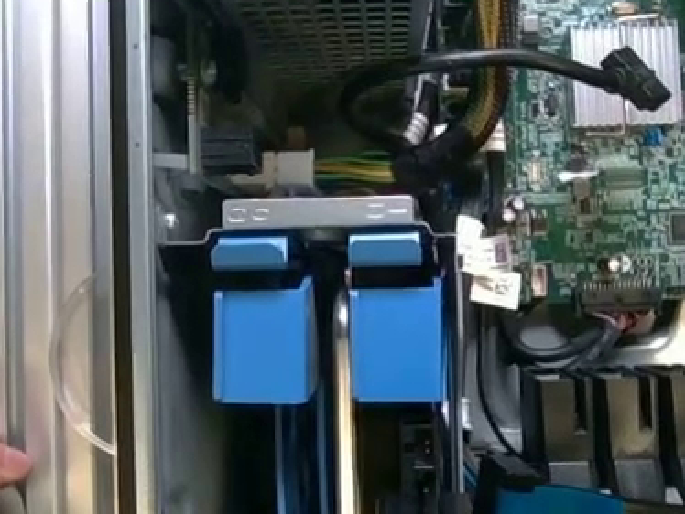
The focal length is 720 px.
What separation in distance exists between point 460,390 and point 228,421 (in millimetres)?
87

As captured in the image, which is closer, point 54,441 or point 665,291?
point 665,291

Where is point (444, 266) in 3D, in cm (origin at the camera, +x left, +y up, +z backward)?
(-2.4, -0.2, -16.8)

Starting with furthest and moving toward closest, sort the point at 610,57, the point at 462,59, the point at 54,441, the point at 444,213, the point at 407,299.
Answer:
1. the point at 54,441
2. the point at 444,213
3. the point at 610,57
4. the point at 462,59
5. the point at 407,299

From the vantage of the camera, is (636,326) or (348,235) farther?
(636,326)

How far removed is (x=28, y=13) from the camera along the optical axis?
1.115 feet

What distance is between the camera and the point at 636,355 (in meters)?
0.31

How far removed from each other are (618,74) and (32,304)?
0.27 m

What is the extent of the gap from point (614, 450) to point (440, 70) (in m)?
0.13

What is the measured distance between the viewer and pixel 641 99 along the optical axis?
0.775 feet

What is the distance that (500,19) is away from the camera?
223mm

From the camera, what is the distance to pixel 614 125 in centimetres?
29.2

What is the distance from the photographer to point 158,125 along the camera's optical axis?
180 millimetres

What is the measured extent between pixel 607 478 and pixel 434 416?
84mm

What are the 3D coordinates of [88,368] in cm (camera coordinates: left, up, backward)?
(11.6, -5.1, -33.4)

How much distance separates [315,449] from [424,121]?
0.537ft

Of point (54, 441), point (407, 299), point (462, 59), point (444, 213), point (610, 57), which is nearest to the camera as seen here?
point (407, 299)

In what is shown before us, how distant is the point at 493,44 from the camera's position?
0.22 meters

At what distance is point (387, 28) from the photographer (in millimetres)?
198

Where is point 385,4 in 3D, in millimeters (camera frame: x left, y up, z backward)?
(-11, 64, -180)

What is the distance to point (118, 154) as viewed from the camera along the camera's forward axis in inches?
6.15

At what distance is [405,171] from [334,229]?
7.3 centimetres
